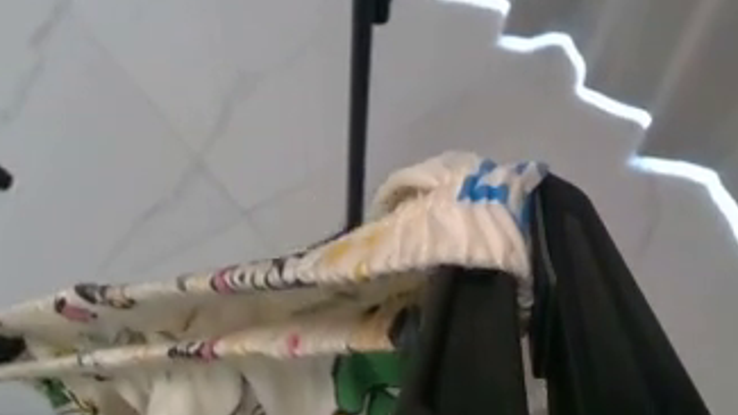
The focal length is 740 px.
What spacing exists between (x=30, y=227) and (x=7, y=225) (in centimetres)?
3.3

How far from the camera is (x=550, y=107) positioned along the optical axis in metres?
1.36

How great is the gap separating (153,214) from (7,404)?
336 millimetres

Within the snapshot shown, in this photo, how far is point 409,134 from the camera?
132.8 cm

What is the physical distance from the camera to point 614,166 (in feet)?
4.22

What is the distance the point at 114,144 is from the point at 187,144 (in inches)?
4.49

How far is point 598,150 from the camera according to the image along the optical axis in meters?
1.30

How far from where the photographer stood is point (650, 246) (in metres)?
1.20

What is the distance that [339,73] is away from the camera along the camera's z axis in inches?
54.72

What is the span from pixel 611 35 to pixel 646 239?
1.230 ft

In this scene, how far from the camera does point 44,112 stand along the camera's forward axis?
129.0 cm

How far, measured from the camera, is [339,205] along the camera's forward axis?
4.012ft

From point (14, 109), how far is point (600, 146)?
1006 mm

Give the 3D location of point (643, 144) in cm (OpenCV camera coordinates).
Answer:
(50.2, -11.7, 130.2)

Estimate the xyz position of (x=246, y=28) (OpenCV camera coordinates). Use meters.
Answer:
(-0.230, -0.342, 1.442)

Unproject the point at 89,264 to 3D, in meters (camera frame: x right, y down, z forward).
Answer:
(-0.407, 0.084, 1.132)

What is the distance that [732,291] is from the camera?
114.3cm

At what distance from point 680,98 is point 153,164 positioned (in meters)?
0.88
